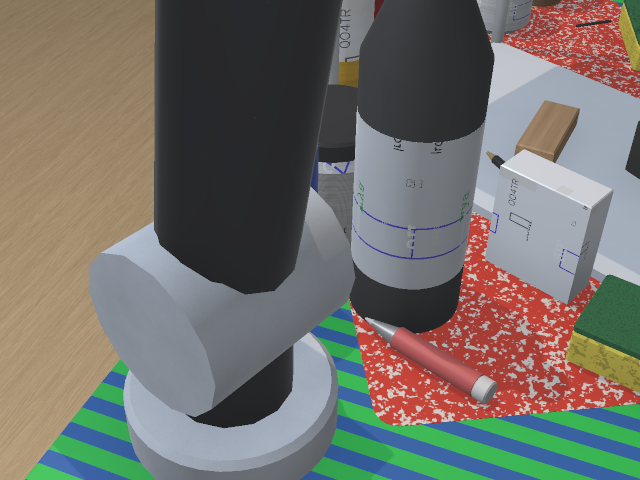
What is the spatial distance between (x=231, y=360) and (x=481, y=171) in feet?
1.221

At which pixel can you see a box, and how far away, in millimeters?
(547, 224), 587 millimeters

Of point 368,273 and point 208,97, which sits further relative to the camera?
point 368,273

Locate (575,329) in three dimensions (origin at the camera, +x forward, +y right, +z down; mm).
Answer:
(548, 159, 56)

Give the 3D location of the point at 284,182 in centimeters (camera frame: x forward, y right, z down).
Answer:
(37.2, -1.5, -2.4)

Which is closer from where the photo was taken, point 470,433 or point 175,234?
point 175,234

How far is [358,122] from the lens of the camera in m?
0.518

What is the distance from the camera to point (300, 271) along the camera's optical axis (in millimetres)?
435

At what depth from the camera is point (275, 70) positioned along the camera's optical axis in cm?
32.6

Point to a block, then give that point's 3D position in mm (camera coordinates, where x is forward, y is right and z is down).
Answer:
[549,130], at (736, 192, -92)

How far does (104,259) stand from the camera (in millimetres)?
424

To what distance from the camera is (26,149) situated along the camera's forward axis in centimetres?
237.9

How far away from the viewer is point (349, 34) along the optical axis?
781mm

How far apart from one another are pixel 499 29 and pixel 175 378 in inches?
23.44

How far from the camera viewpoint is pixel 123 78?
2690 mm

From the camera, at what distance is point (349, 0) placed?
761mm

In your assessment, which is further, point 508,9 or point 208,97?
point 508,9

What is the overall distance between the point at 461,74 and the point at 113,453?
290mm

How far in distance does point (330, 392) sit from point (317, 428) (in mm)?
25
